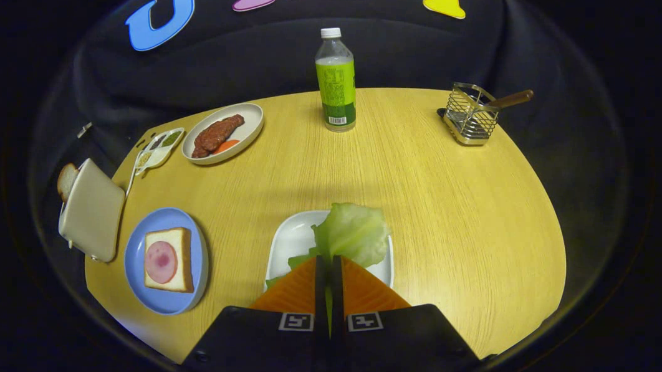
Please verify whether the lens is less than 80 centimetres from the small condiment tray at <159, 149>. Yes.
